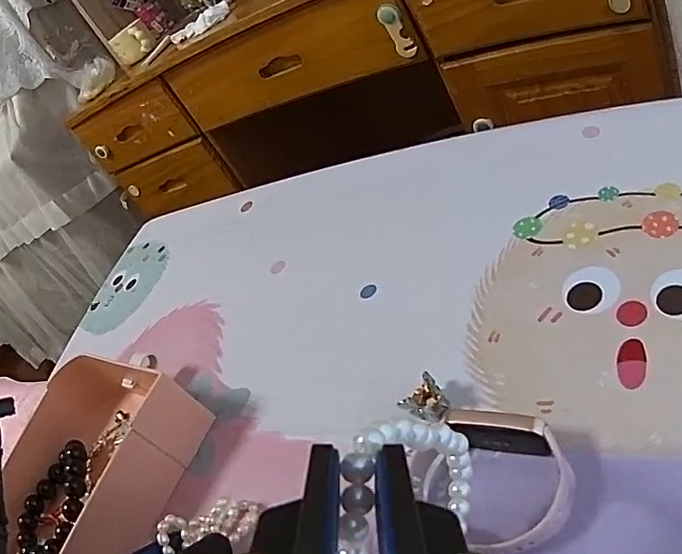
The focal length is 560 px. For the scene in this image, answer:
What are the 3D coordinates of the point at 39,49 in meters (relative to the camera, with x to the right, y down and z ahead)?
(-0.750, -0.578, 1.142)

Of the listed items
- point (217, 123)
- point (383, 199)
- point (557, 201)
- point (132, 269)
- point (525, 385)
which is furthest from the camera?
point (217, 123)

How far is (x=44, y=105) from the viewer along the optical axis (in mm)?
1194

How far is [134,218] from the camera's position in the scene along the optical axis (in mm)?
1391

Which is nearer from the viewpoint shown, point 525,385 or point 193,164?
point 525,385

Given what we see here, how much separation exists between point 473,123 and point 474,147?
20.07 inches

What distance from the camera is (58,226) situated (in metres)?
1.251

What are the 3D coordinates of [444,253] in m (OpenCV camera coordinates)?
(0.060, -0.014, 0.318)

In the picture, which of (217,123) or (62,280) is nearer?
(217,123)

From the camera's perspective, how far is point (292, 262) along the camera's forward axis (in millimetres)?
388

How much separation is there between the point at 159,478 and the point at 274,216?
0.234 metres

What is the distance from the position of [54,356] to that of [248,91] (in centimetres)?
137.8

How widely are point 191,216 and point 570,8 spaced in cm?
56.8

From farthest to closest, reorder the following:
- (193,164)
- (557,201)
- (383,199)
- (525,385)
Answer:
(193,164)
(383,199)
(557,201)
(525,385)

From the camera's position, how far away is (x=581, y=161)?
0.315 m

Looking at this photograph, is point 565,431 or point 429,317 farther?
point 429,317

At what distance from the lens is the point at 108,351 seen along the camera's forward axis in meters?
0.442

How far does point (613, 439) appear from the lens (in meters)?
0.194

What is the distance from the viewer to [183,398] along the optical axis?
0.298 m

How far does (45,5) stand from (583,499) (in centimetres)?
149.9

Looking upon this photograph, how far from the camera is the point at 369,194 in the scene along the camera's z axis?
0.399m

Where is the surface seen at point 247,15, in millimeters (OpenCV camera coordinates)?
(-153, -430, 824)

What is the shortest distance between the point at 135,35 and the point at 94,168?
0.387 m
